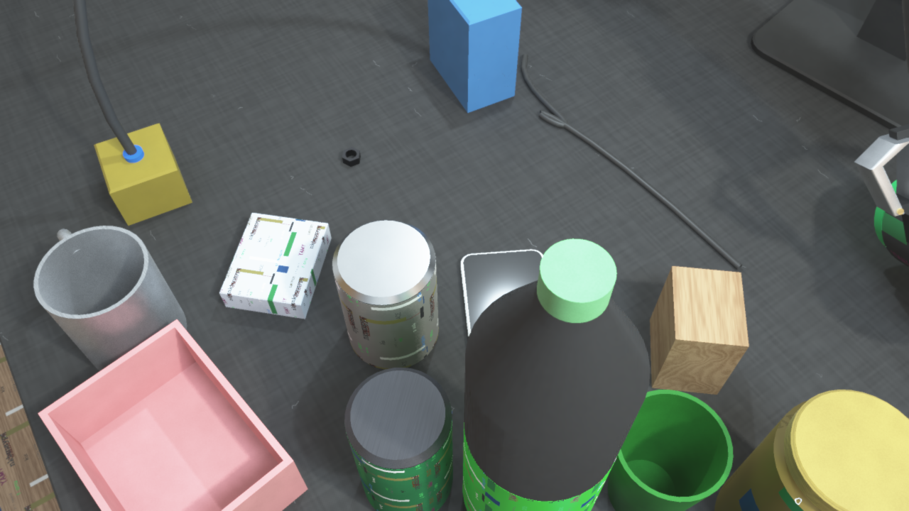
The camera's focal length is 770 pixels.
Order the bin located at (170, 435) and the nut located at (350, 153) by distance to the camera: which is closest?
The bin
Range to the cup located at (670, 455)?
0.556 m
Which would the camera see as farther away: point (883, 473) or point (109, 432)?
Point (109, 432)
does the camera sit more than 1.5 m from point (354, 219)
No
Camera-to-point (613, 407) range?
0.341 m
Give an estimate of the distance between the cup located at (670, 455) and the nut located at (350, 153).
0.402 m
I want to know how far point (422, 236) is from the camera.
0.562 m
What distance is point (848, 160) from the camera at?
0.747 m
